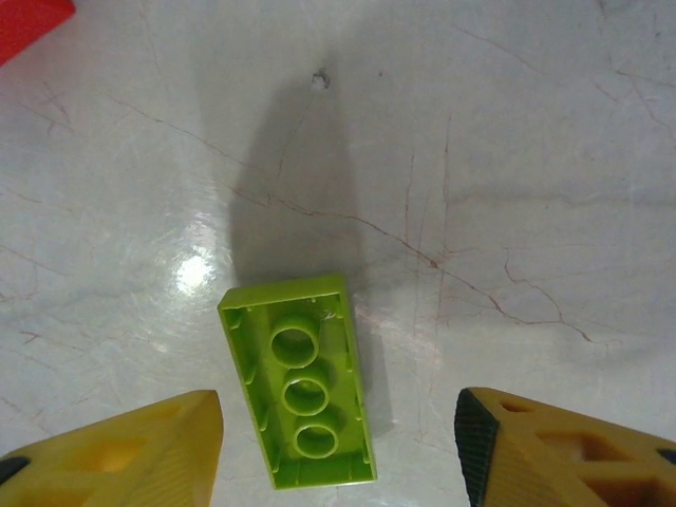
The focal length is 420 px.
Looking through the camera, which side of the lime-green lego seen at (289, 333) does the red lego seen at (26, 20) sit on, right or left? Left.
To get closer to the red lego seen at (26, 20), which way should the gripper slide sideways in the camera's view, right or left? Left.
